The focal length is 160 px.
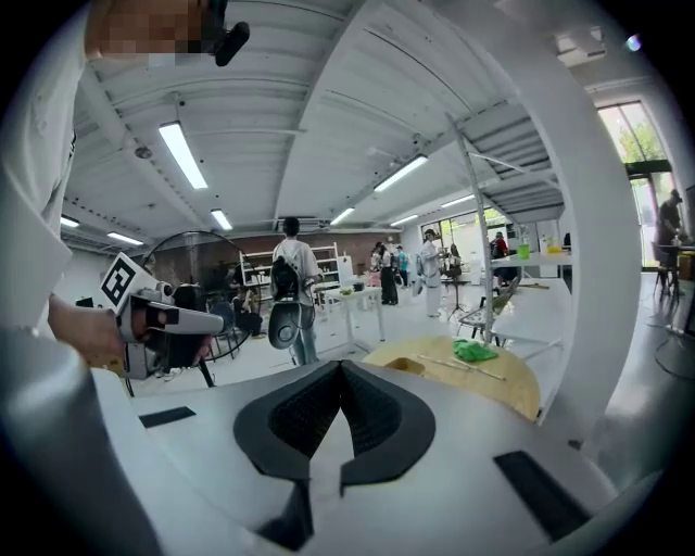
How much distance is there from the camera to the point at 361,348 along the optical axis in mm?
2190

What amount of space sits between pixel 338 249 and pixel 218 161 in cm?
392.8

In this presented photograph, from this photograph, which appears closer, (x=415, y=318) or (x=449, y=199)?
(x=415, y=318)

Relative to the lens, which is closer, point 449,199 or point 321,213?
point 449,199

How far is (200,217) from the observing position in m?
3.122

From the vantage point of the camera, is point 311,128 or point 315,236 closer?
point 311,128

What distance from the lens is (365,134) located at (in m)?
1.911

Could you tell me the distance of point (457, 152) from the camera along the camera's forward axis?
220.7 cm

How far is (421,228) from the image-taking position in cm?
482.1

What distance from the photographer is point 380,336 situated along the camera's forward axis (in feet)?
7.592

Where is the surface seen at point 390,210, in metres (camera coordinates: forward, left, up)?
(4.803, -1.340, 2.140)

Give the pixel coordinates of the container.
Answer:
[403, 367]

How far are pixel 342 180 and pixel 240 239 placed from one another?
11.601 ft

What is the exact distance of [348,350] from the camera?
216.1 centimetres

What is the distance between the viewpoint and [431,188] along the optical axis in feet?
12.211

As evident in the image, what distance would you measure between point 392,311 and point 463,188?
3590 millimetres

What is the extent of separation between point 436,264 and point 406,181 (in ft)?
6.869

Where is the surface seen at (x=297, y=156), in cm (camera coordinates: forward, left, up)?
(224.6, 80.9, 197.5)
